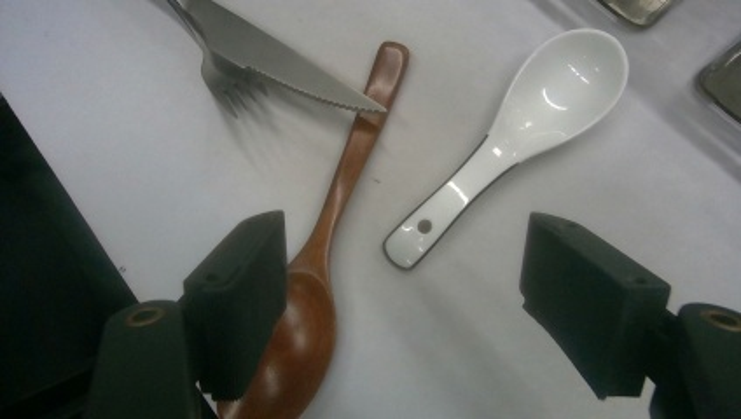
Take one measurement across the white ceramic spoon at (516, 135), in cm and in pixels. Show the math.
Real size ~ 13.8 cm
Opposite edges: (392, 261), (614, 38)
Apparent size = sqrt((614 - 392)**2 + (261 - 38)**2) = 315 px
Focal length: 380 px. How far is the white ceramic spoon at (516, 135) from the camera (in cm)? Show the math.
Distance = focal length * real size / apparent size = 380 * 13.8 / 315 = 16.6 cm
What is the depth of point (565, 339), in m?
0.082
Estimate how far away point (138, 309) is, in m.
0.067
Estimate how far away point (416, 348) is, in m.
0.159
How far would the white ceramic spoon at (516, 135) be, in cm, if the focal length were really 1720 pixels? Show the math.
Distance = focal length * real size / apparent size = 1720 * 13.8 / 315 = 75.4 cm
